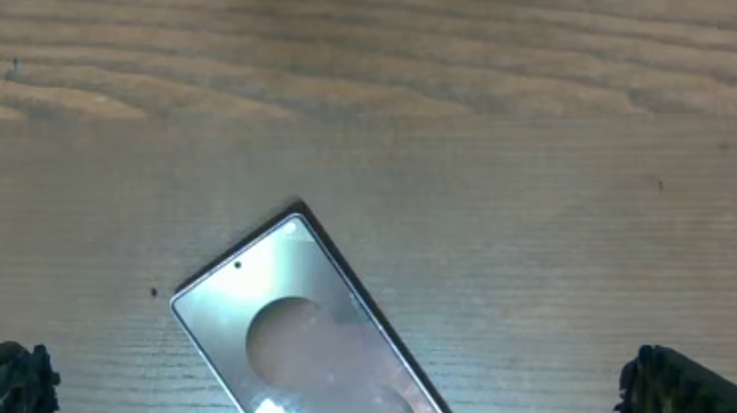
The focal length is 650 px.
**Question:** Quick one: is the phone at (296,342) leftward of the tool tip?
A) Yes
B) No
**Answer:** A

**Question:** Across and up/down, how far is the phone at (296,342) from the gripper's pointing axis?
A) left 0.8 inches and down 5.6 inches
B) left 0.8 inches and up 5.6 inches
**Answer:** A

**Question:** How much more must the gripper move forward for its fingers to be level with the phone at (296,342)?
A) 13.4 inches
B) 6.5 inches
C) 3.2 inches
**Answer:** B

